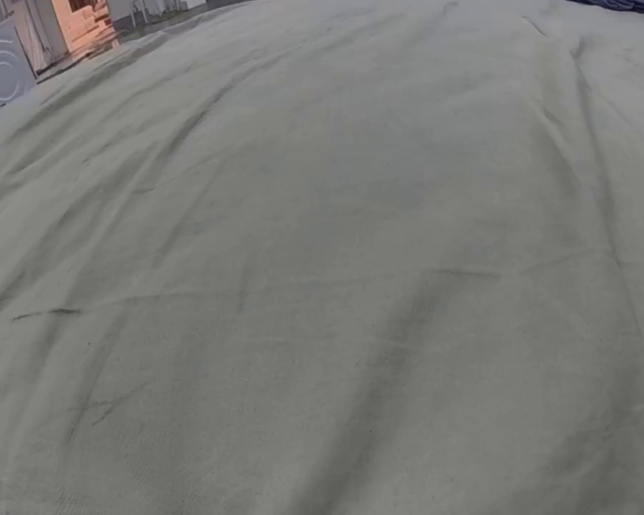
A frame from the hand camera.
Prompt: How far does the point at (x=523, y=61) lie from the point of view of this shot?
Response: 25.5 centimeters

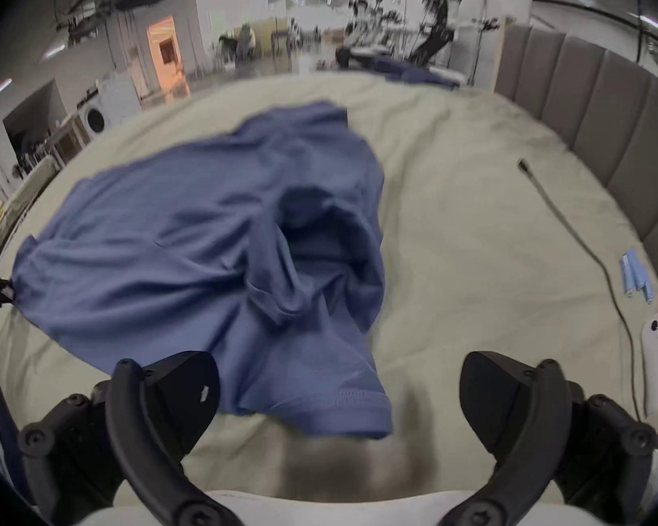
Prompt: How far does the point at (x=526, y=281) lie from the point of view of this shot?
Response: 14.7 centimeters

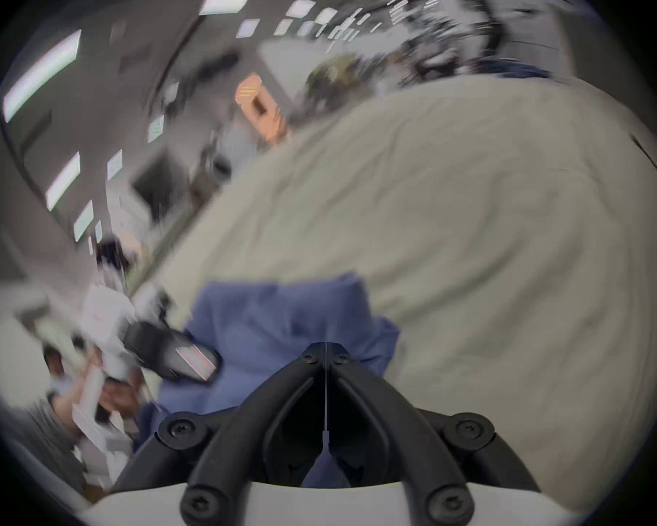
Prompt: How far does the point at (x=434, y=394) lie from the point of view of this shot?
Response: 9.8 centimeters

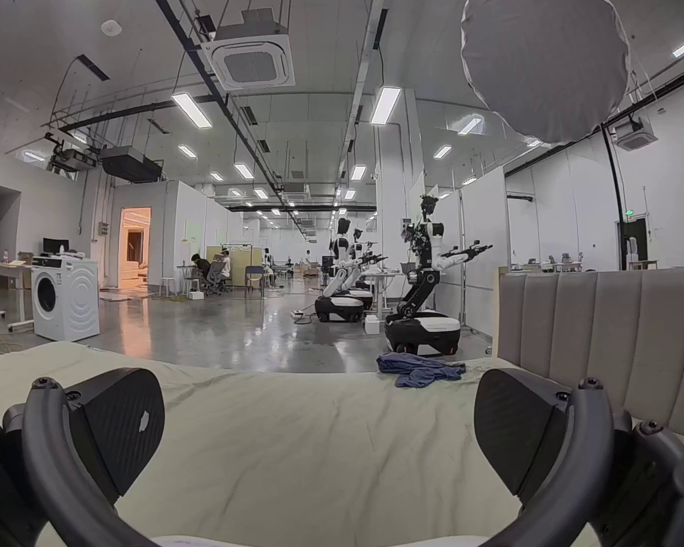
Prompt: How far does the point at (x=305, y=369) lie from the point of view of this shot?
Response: 235.5 centimeters

